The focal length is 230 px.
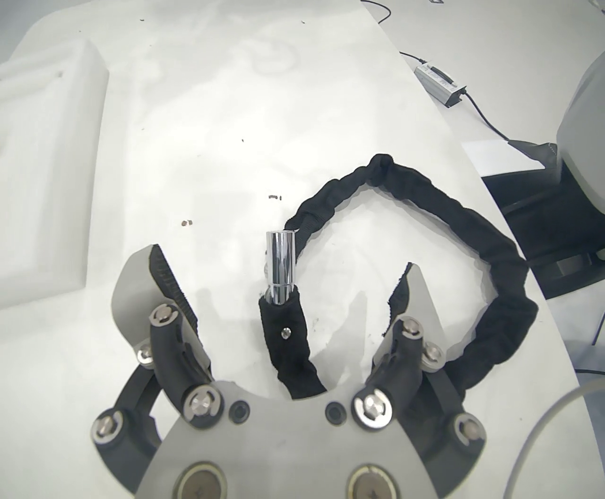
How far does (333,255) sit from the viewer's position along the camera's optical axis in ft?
0.610

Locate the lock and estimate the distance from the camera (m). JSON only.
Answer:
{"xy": [289, 340], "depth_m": 0.141}

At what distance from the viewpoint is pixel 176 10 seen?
33.1 cm

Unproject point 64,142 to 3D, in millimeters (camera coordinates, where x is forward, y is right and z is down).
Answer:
(183, -198, -98)

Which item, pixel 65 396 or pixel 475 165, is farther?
pixel 475 165

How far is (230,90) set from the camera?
0.849ft

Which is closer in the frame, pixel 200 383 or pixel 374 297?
pixel 200 383

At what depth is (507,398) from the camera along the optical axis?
147 millimetres

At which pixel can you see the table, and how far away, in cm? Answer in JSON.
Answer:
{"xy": [236, 118], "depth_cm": 24.2}

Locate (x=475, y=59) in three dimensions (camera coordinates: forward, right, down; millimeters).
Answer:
(1315, 1196, -1253)

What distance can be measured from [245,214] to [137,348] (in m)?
0.135

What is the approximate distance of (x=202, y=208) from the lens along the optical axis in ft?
0.656

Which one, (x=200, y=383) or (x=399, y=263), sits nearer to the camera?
(x=200, y=383)

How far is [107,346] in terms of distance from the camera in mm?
157

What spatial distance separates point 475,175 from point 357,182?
137 millimetres

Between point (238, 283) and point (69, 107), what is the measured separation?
23.7 cm

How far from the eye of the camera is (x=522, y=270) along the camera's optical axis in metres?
0.153

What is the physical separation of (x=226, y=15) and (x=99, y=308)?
44.1cm

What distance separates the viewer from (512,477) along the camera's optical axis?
128 millimetres
